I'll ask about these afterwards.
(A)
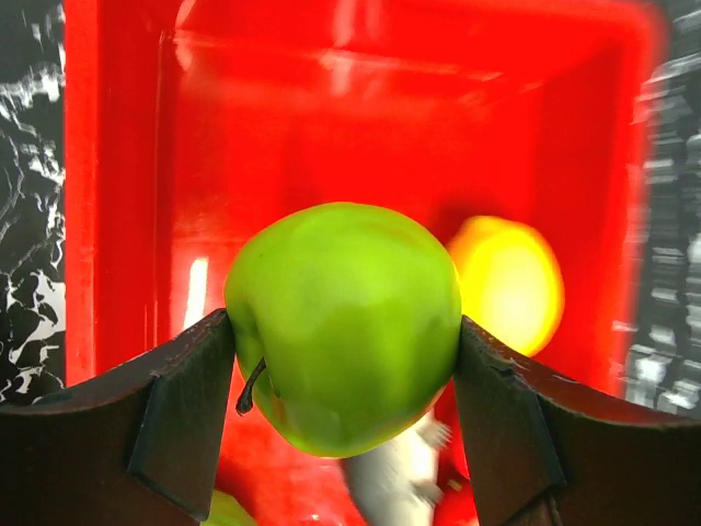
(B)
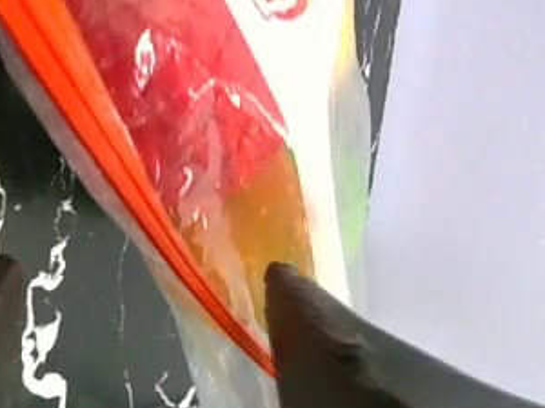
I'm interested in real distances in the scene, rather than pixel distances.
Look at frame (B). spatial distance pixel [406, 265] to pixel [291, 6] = 0.586 metres
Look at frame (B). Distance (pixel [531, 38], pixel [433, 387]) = 0.564 metres
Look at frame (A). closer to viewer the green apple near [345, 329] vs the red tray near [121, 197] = the green apple
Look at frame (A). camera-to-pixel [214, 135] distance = 0.267 metres
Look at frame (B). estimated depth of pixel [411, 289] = 0.733 metres
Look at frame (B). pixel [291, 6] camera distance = 0.161 metres
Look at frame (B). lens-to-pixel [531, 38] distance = 0.596 metres
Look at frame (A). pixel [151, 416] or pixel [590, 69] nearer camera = pixel [151, 416]
